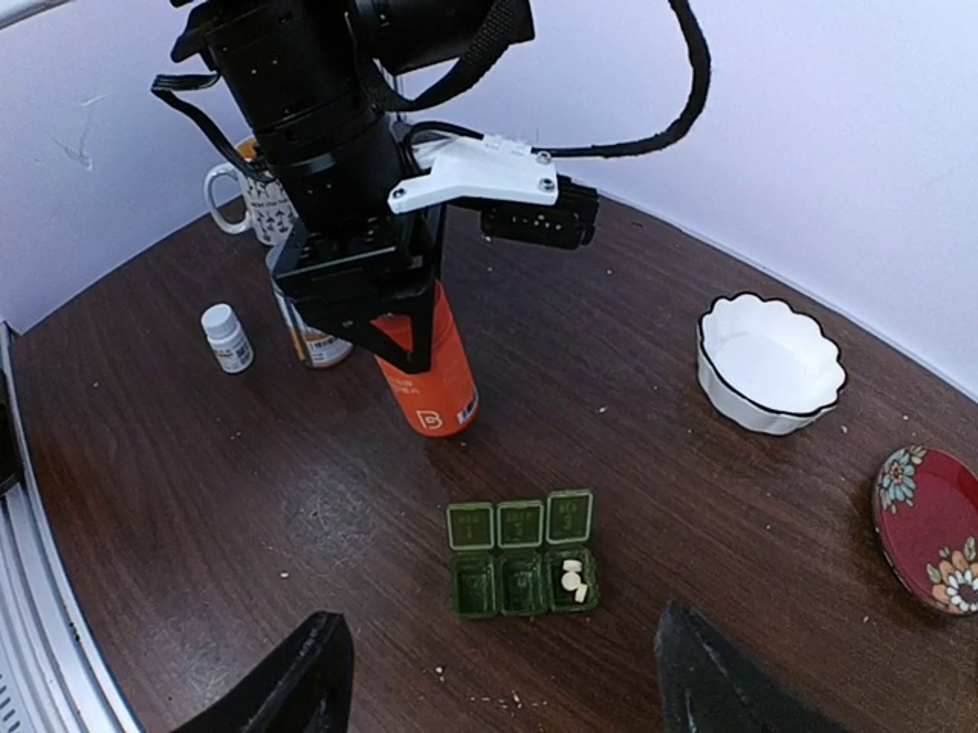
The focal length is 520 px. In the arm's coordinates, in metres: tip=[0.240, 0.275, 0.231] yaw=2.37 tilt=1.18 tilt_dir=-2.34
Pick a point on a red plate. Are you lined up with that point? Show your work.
Red plate: at (925, 492)
Where the gripper would land if lowered straight down: (505, 722)
Gap right in the picture ≈ 0.362 m
Gap up in the picture ≈ 0.124 m
Picture right, in the arm's axes = (cos(yaw), sin(yaw)) = (cos(2.37), sin(2.37)) = (-0.717, 0.697)
Picture up, in the arm's axes = (-sin(yaw), cos(yaw)) = (-0.697, -0.717)
Move = gap right × picture right + gap up × picture up = 0.362 × (-0.717, 0.697) + 0.124 × (-0.697, -0.717) = (-0.346, 0.163) m
New position = tip + move = (0.240, 0.275) + (-0.346, 0.163) = (-0.106, 0.438) m
Distance to move = √((-0.346)² + 0.163²) = 0.382 m
Lined up (within 0.02 m)? 0.382 ≥ 0.02, so no
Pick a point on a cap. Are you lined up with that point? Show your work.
Cap: at (219, 321)
Where the gripper would land if lowered straight down: (505, 722)
Gap right in the picture ≈ -0.236 m
Gap up in the picture ≈ 0.274 m
Picture right, in the arm's axes = (cos(yaw), sin(yaw)) = (cos(2.37), sin(2.37)) = (-0.717, 0.697)
Picture up, in the arm's axes = (-sin(yaw), cos(yaw)) = (-0.697, -0.717)
Move = gap right × picture right + gap up × picture up = -0.236 × (-0.717, 0.697) + 0.274 × (-0.697, -0.717) = (-0.022, -0.361) m
New position = tip + move = (0.240, 0.275) + (-0.022, -0.361) = (0.218, -0.086) m
Distance to move = √((-0.022)² + (-0.361)²) = 0.362 m
Lined up (within 0.02 m)? 0.362 ≥ 0.02, so no
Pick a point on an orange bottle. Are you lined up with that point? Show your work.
Orange bottle: at (439, 397)
Where the gripper would land if lowered straight down: (505, 722)
Gap right in the picture ≈ -0.040 m
Gap up in the picture ≈ 0.187 m
Picture right, in the arm's axes = (cos(yaw), sin(yaw)) = (cos(2.37), sin(2.37)) = (-0.717, 0.697)
Picture up, in the arm's axes = (-sin(yaw), cos(yaw)) = (-0.697, -0.717)
Move = gap right × picture right + gap up × picture up = -0.040 × (-0.717, 0.697) + 0.187 × (-0.697, -0.717) = (-0.102, -0.162) m
New position = tip + move = (0.240, 0.275) + (-0.102, -0.162) = (0.138, 0.113) m
Distance to move = √((-0.102)² + (-0.162)²) = 0.191 m
Lined up (within 0.02 m)? 0.191 ≥ 0.02, so no
